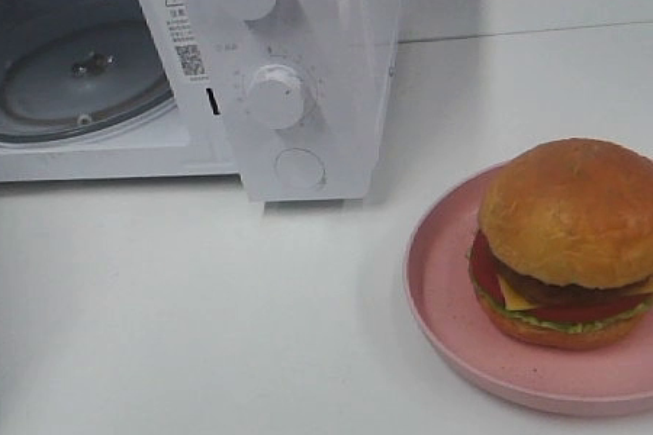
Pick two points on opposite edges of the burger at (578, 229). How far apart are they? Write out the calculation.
Physical size ≈ 11.4 cm
Endpoints: (525, 340), (619, 147)
Apparent size = √((619 - 525)² + (340 - 147)²) = 215 px
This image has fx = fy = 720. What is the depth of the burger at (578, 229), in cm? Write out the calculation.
Depth = focal length · physical size / apparent size = 720 · 11.4 / 215 = 38.2 cm
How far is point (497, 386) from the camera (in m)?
0.395
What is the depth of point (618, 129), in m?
0.547
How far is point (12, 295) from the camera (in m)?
0.534
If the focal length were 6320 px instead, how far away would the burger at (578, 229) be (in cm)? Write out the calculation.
Depth = focal length · physical size / apparent size = 6320 · 11.4 / 215 = 335.1 cm
